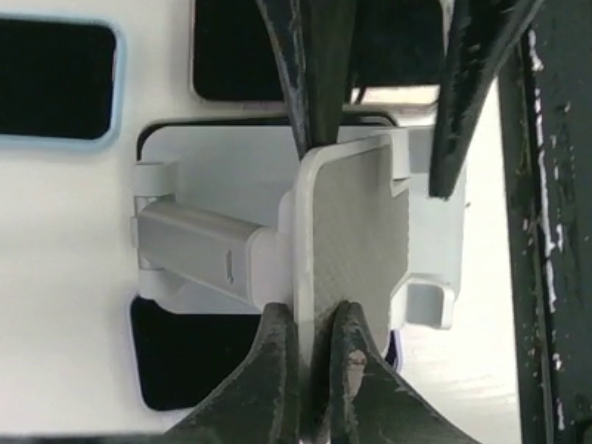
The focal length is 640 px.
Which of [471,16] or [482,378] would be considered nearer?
[471,16]

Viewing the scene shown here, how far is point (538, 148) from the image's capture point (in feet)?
1.230

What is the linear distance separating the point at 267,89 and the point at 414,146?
186mm

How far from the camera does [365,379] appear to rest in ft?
0.314

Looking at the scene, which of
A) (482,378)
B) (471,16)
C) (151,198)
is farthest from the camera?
(482,378)

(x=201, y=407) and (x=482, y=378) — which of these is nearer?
(x=201, y=407)

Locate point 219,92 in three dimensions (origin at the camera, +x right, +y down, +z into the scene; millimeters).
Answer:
(-43, -74, 370)

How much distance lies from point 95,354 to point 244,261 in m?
0.244

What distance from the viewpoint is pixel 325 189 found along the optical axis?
5.29 inches

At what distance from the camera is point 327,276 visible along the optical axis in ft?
0.446

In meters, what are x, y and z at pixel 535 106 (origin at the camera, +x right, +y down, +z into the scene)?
(0.143, -0.069, 0.377)

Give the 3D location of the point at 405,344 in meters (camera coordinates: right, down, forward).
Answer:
(0.064, 0.071, 0.366)

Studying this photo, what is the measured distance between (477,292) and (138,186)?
0.766ft

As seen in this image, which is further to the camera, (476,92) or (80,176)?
(80,176)

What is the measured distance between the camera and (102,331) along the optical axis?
1.214 ft

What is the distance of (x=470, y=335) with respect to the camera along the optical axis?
367mm

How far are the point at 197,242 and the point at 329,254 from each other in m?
0.050

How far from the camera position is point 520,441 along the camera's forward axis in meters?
0.364

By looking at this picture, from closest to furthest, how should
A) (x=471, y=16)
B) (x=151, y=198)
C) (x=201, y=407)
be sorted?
(x=201, y=407) < (x=471, y=16) < (x=151, y=198)

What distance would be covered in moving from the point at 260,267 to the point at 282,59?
0.163ft

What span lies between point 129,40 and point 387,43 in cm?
15.1

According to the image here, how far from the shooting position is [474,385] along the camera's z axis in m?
0.365

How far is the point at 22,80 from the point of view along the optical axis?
1.217 feet
